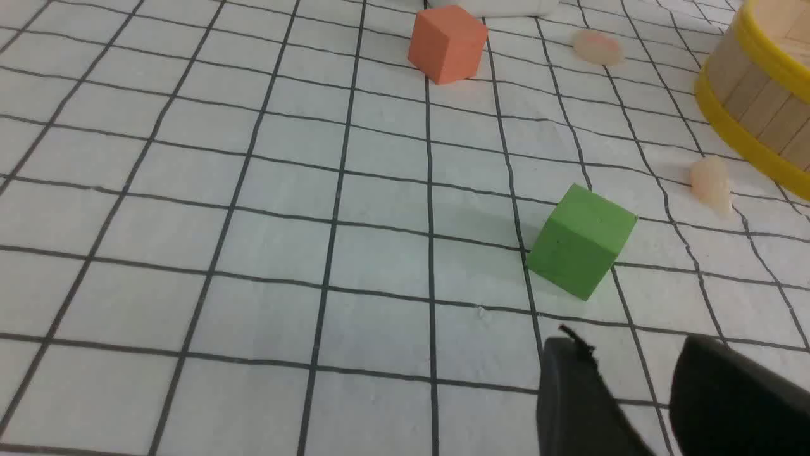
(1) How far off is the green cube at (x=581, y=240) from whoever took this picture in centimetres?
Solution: Roughly 25.5 cm.
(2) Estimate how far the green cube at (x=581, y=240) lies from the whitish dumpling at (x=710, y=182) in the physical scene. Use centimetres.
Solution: Roughly 16.2 cm.
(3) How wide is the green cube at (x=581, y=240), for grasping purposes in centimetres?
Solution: Roughly 3.4 cm.
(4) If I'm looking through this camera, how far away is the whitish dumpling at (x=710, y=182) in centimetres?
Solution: Roughly 36.5 cm.
